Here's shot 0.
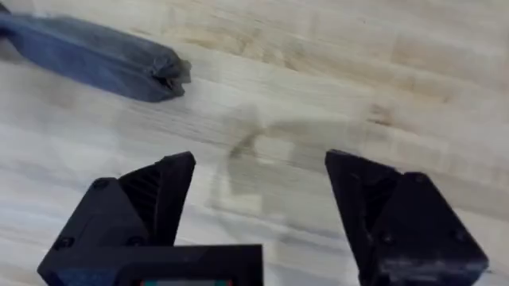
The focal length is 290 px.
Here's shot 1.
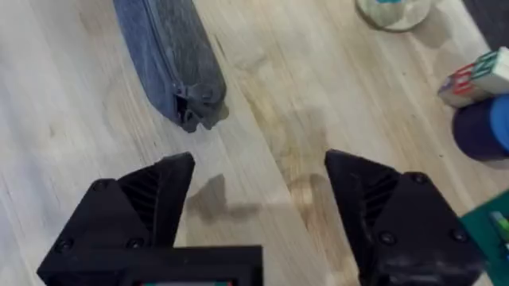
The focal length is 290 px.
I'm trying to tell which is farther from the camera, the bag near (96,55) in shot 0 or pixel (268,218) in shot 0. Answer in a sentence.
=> Of the bag near (96,55) in shot 0 and pixel (268,218) in shot 0, the camera is farther from pixel (268,218) in shot 0.
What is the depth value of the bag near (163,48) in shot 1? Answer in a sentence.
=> The scene depth at the bag near (163,48) in shot 1 is 10.0 inches.
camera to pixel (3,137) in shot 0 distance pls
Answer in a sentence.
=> The distance from the camera to pixel (3,137) in shot 0 comes out to 16.6 inches.
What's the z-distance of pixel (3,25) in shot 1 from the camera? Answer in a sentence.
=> Pixel (3,25) in shot 1 lies at roughly 13.1 inches from the camera.
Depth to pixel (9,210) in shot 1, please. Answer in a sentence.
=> Pixel (9,210) in shot 1 sits 12.0 inches from the camera.
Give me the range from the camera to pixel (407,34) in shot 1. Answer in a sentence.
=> Pixel (407,34) in shot 1 is at a depth of 14.5 inches.
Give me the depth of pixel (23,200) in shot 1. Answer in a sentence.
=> Along the camera's viewing axis, pixel (23,200) in shot 1 is 12.1 inches out.
